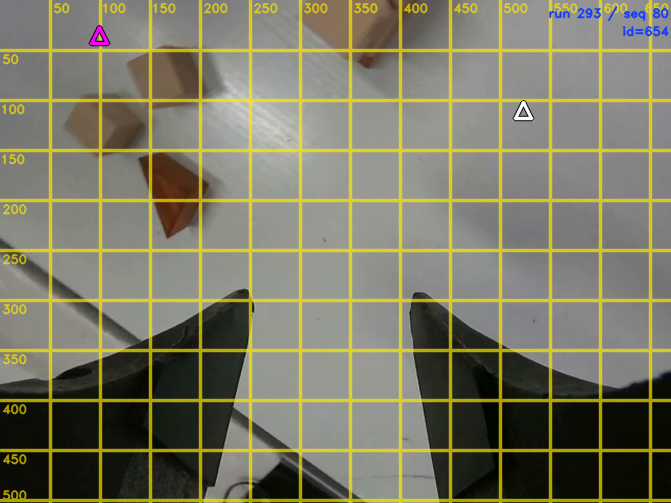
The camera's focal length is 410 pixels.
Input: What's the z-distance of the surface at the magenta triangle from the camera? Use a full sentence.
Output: Seen from the camera, the surface at the magenta triangle lies at a depth of 27.9 centimetres.
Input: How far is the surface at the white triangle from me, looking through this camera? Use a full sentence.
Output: Measured from the camera, the surface at the white triangle is 24.7 centimetres away.
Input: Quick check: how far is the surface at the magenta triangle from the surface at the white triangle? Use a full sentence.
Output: The distance from the surface at the magenta triangle to the surface at the white triangle is 28.5 centimetres.
